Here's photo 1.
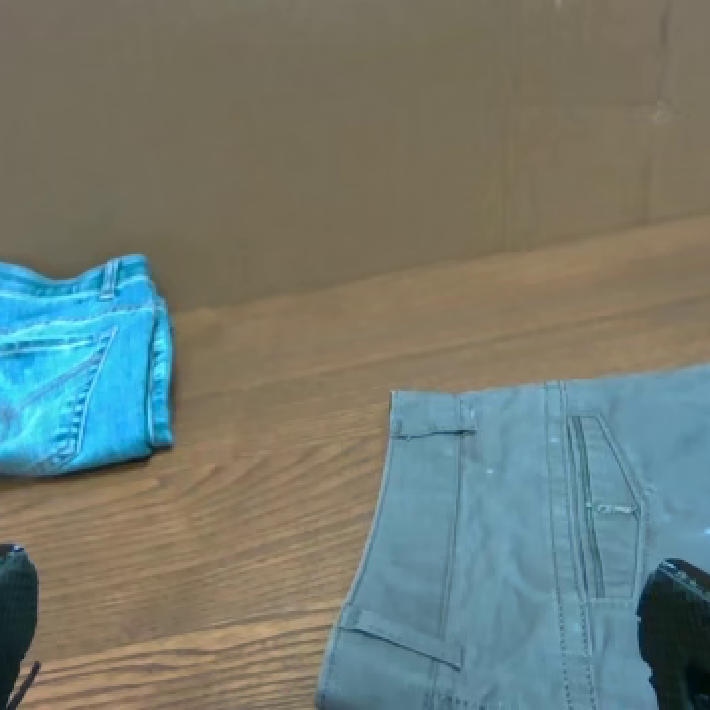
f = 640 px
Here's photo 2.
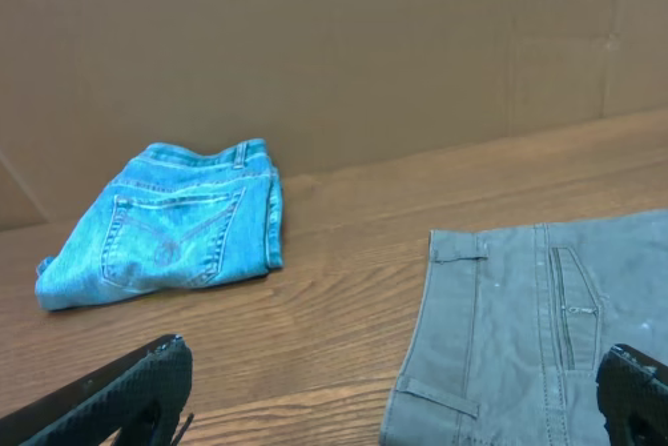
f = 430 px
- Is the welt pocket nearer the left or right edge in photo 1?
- right
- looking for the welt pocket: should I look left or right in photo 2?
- right
